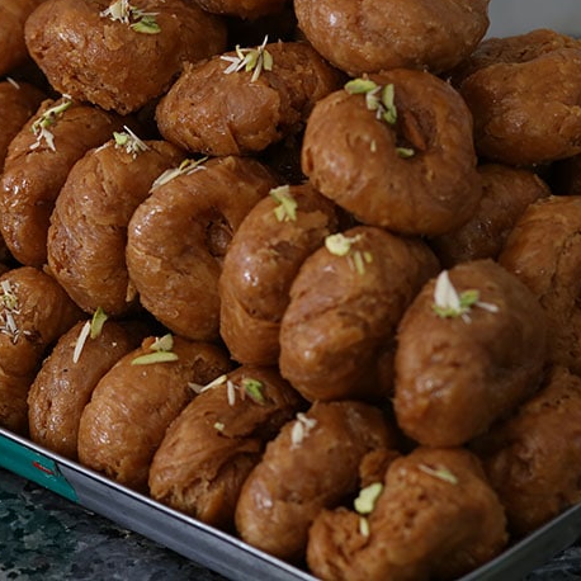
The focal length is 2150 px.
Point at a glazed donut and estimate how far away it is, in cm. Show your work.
Location: (119, 39)
Opposite edges: (31, 50), (223, 27)
Size in the image = √((223 - 31)² + (50 - 27)²) = 193 px
Physical size ≈ 7.1 cm
Depth = focal length · physical size / size in the image = 2150 · 7.1 / 193 = 79.1 cm
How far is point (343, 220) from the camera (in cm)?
72.0
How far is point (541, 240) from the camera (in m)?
0.721
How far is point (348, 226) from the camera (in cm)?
72.1
